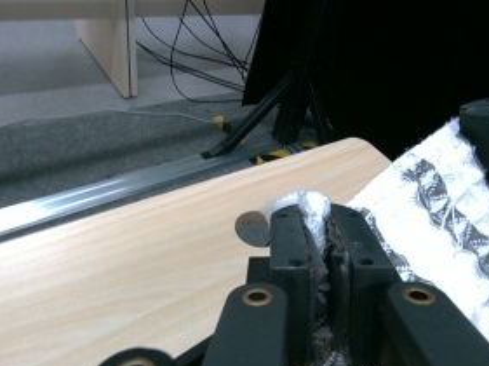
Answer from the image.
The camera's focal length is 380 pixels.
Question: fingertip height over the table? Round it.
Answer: 8 in.

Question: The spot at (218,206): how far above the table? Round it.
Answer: 0 in.

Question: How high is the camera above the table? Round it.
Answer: 12 in.

